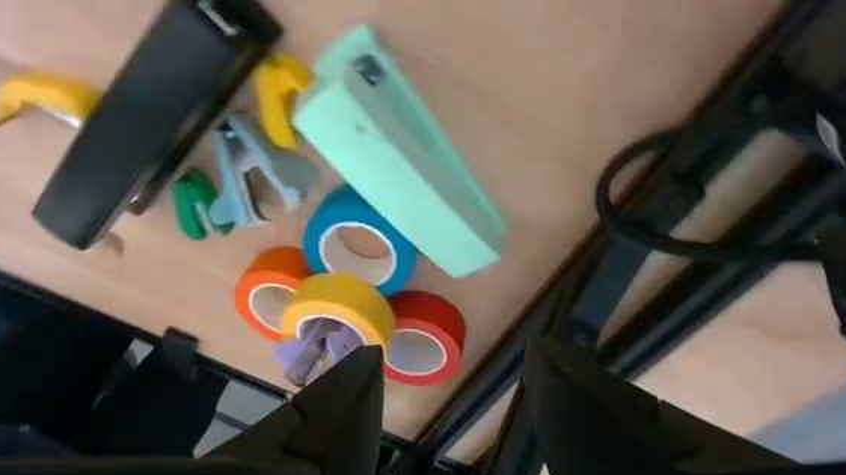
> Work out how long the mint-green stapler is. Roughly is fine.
around 12 centimeters
